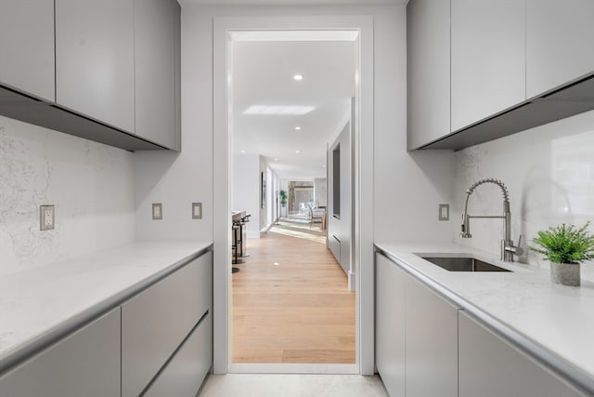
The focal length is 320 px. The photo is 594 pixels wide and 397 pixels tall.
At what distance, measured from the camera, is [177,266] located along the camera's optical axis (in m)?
1.55

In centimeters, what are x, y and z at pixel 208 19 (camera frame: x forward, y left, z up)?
(215, 59, 119)

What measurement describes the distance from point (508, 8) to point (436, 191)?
1254 millimetres

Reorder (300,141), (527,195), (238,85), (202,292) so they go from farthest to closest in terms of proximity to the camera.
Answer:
(300,141) → (238,85) → (202,292) → (527,195)

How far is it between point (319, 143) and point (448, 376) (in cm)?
657

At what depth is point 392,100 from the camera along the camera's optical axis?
2168 millimetres

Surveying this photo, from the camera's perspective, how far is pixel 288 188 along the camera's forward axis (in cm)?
2355

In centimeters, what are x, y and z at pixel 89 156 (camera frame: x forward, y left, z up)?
(174, 111, 22)

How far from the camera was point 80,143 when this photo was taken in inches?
65.6

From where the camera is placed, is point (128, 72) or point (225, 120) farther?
point (225, 120)

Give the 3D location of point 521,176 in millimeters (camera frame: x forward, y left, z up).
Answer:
(1546, -1066, 106)

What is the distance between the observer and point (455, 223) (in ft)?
7.10

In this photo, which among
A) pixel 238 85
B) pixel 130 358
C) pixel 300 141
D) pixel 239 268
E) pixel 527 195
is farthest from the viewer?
pixel 300 141

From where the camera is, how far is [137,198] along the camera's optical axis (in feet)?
7.15

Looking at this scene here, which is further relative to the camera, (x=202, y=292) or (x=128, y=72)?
(x=202, y=292)

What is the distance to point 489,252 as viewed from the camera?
70.6 inches

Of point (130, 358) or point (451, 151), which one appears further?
point (451, 151)

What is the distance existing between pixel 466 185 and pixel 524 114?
2.81 feet

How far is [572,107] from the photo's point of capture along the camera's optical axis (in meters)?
1.13

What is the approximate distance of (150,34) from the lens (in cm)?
173

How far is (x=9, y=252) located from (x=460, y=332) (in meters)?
1.65

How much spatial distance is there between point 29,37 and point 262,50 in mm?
1980

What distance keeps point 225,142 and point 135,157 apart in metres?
0.61
